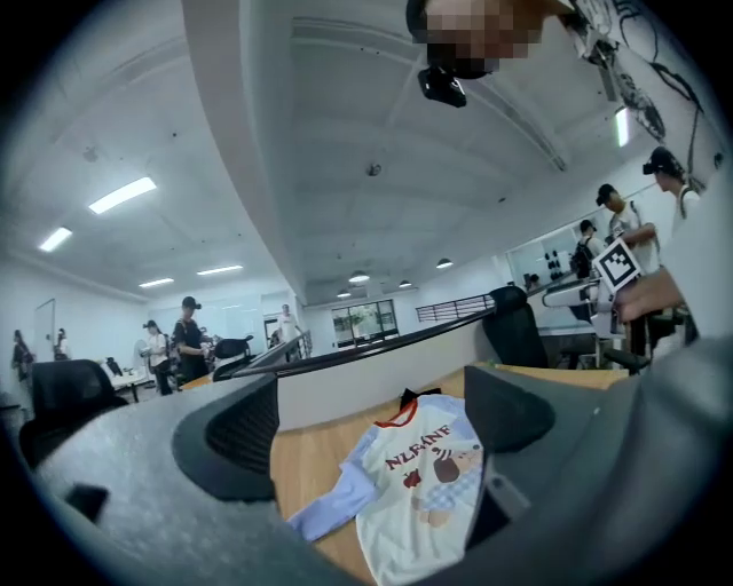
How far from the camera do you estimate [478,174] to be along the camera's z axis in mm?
2859

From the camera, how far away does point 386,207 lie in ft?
11.542

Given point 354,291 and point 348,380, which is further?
point 354,291

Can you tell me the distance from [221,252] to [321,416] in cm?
438.9

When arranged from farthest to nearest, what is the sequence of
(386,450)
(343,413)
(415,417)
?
1. (343,413)
2. (415,417)
3. (386,450)

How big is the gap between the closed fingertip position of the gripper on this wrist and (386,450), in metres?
0.507

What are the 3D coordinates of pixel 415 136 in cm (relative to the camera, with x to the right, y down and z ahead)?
(62.9, -228.7, 201.0)

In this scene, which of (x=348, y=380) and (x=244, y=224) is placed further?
(x=244, y=224)

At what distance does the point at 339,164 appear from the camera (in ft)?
7.455

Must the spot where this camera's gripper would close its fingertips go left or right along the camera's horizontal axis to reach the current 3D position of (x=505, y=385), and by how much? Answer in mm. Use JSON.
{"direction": "right", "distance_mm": 43}

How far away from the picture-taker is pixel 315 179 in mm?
2417

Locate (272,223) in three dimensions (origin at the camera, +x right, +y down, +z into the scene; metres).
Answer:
(-0.933, -0.629, 1.417)

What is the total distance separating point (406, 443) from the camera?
0.415m

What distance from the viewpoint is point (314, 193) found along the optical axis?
2.706m

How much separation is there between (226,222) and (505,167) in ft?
18.588

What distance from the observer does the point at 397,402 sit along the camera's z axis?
2.248ft

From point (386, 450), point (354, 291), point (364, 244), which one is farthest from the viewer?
point (354, 291)

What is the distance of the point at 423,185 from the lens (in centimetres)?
305.9

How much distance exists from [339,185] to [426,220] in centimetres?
248.9

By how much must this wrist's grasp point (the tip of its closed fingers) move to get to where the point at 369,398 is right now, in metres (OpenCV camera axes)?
(-0.022, 0.420, 0.577)

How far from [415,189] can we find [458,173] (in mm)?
942

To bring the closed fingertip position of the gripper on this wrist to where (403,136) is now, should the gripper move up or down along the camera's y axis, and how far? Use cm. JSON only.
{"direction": "up", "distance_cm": 230.8}

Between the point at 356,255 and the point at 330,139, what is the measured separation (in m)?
3.389

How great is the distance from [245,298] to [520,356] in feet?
18.472

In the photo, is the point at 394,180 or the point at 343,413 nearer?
the point at 343,413

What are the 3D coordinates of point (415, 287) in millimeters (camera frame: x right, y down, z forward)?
(1523, -121, 6061)

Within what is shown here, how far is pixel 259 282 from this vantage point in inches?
176.20
